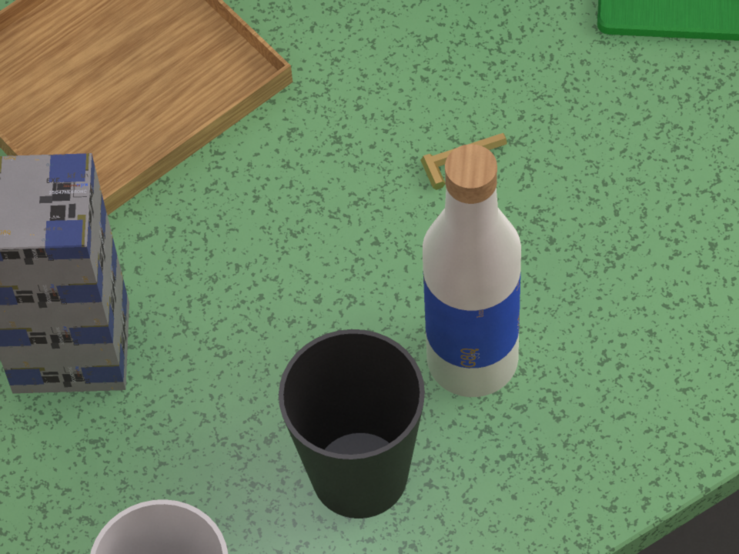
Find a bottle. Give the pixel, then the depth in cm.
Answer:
(472, 281), 147.8 cm

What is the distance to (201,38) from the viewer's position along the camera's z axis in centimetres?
175.1

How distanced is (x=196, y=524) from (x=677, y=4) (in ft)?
1.736

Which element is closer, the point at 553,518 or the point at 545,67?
the point at 553,518

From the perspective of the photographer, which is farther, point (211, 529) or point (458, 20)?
point (458, 20)

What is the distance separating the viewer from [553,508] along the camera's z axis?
1560mm

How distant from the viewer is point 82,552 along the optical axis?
1558mm

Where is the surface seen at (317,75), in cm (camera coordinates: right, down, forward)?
(-3.7, -14.1, 173.5)

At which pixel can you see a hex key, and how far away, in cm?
(439, 159), 168.6 cm

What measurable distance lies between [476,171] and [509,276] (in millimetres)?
96

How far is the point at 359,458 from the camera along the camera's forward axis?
4.785 ft

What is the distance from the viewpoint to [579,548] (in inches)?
60.87

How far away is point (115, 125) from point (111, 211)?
0.069 m

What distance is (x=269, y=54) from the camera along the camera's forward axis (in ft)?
5.666

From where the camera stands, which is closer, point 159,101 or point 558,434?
point 558,434

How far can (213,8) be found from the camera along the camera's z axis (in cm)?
176.4

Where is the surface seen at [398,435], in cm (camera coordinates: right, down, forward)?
(1.8, 10.0, 156.4)

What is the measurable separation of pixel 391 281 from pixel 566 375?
13.5cm

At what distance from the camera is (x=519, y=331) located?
5.333 ft
